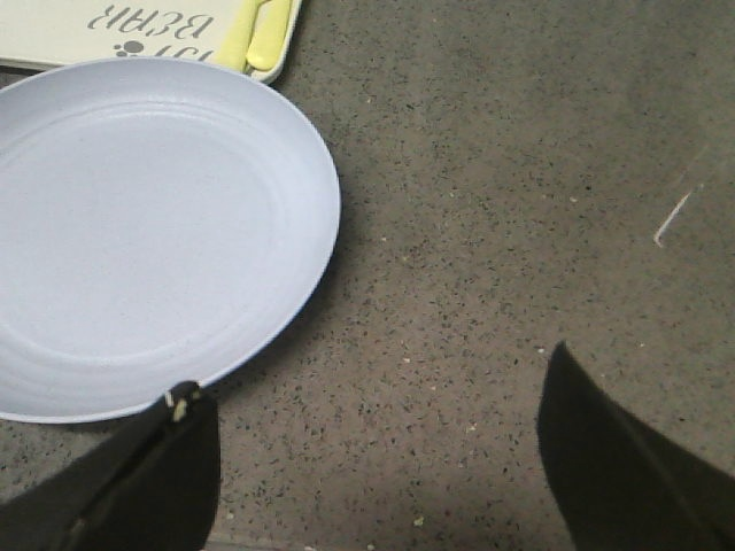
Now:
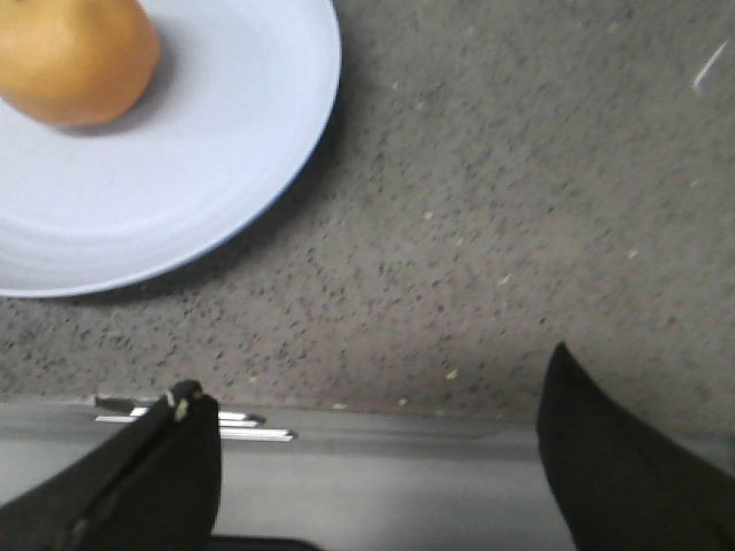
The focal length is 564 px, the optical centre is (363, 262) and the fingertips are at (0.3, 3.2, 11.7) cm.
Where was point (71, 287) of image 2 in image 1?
[72, 415]
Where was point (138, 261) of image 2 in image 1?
[138, 392]
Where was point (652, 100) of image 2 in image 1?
[607, 266]
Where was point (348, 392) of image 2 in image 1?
[319, 534]
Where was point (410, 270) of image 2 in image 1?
[387, 412]
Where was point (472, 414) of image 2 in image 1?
out of view
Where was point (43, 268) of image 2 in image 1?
[47, 394]
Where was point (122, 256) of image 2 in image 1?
[122, 386]
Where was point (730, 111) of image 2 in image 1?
[674, 280]
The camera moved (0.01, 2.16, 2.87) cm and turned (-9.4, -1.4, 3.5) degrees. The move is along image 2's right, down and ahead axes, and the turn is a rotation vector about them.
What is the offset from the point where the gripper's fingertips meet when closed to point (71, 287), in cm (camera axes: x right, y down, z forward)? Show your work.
In image 1: (72, 415)
Lens distortion: small
Without the rotation = (72, 415) rotated by (9.4, 1.4, -3.5) degrees = (105, 334)
Shift in y = 334 - 287 = 47 px
Pixels from centre = 334 - 262 = 72 px
Depth = (focal length · move down - pixels from centre · move ahead) / shift = (564 · 2.16 - 72 · 2.87) / 47 = (1218.24 - 206.64) / 47 = 1011.6 / 47 = 21.5 cm
Right of the camera = (x - centre x) · depth / focal length = (71 - 363) · 21.5 / 564 = -11.1 cm
Down from the camera = (y - centre y) · depth / focal length = (287 - 262) · 21.5 / 564 = 1.0 cm
Offset = (right, down, depth) - fingertips = (-11.1, 1.0, 21.5) - (0.3, 3.2, 11.7) = (-11.4, -2.2, 9.8) cm
Between the fingers? no
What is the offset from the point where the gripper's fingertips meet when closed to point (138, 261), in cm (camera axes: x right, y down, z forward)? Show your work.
In image 1: (138, 392)
Lens distortion: small
Without the rotation = (138, 392) rotated by (9.4, 1.4, -3.5) degrees = (165, 309)
Shift in y = 309 - 261 = 48 px
Pixels from centre = 309 - 262 = 47 px
Depth = (focal length · move down - pixels from centre · move ahead) / shift = (564 · 2.16 - 47 · 2.87) / 48 = (1218.24 - 134.89) / 48 = 1083.35 / 48 = 22.6 cm
Right of the camera = (x - centre x) · depth / focal length = (138 - 363) · 22.6 / 564 = -9.0 cm
Down from the camera = (y - centre y) · depth / focal length = (261 - 262) · 22.6 / 564 = 0.0 cm
Offset = (right, down, depth) - fingertips = (-9.0, 0.0, 22.6) - (0.3, 3.2, 11.7) = (-9.3, -3.2, 10.9) cm
Between the fingers? no
